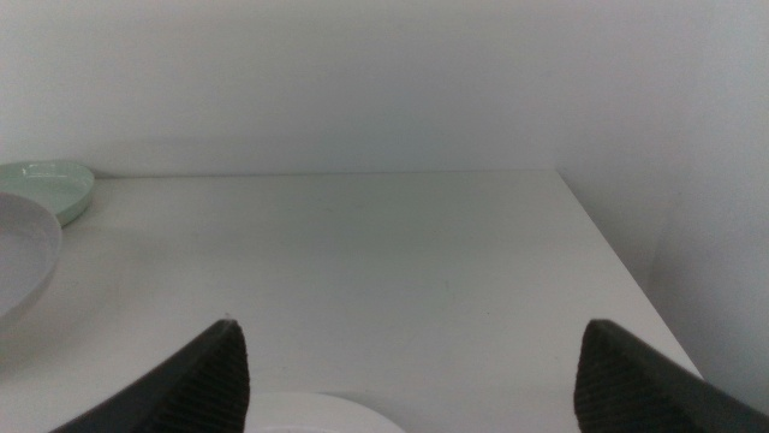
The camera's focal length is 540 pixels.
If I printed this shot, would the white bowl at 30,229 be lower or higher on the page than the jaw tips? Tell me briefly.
The white bowl at 30,229 is higher in the shot.
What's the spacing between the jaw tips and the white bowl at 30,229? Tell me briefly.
The separation between the fingertips and the white bowl at 30,229 measures 44.1 cm.
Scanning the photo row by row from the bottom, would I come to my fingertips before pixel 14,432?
No.
